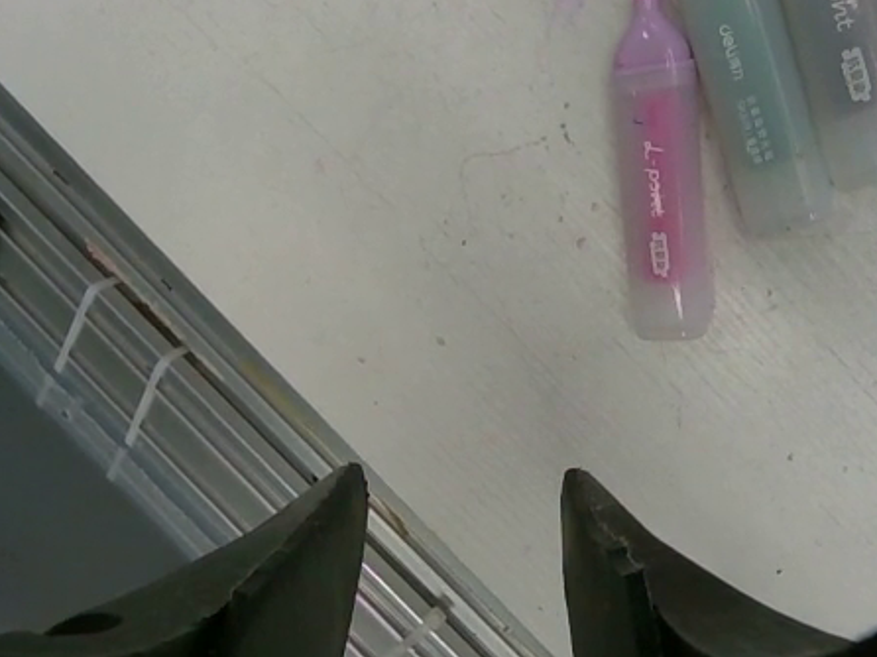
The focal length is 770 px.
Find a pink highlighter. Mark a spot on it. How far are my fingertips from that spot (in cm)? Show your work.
Where the fingertips would meet: at (461, 487), depth ≈ 14.9 cm
Pink highlighter: at (653, 75), depth ≈ 20.6 cm
Forward = object depth − fingertip depth = 20.6 − 14.9 = 5.7 cm
Right of the fingertips ≈ 4.9 cm
Down from the fingertips ≈ -10.4 cm
Total distance = √(forward² + right² + down²) = √(5.7² + 4.9² + (-10.4)²) = 12.8 cm
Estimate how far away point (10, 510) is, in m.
0.453
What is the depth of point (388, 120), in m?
0.258
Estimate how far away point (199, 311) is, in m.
0.340
